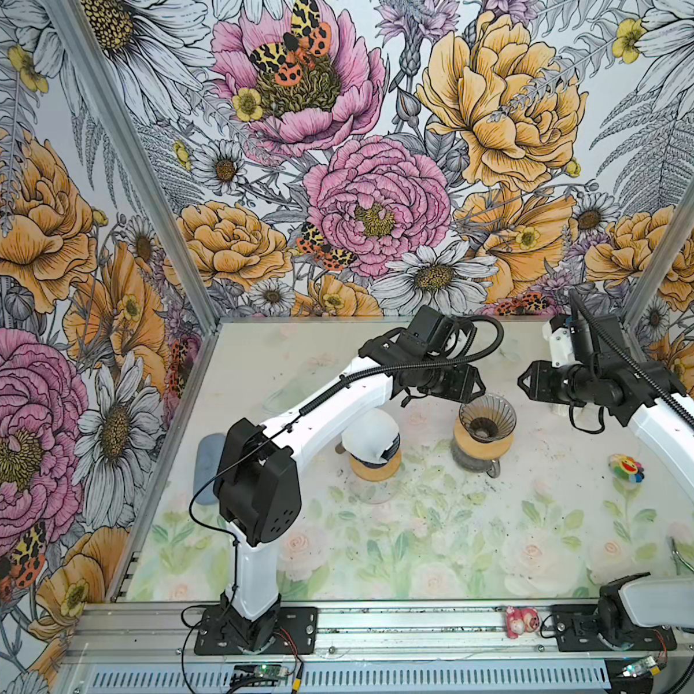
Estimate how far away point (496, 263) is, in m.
1.137
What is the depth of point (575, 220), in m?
1.044
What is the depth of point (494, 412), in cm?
88.7
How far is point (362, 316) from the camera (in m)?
1.280
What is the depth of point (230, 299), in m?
1.229
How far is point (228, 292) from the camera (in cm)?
121.2
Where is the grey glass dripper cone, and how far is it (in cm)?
(491, 418), 89.5 cm
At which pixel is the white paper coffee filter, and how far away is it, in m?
(377, 429), 0.807 m
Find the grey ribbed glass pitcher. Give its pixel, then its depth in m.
(467, 461), 0.926 m
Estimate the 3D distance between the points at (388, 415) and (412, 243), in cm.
49.1
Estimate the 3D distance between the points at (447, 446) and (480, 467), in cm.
9.1
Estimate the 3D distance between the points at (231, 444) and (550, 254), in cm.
91.2
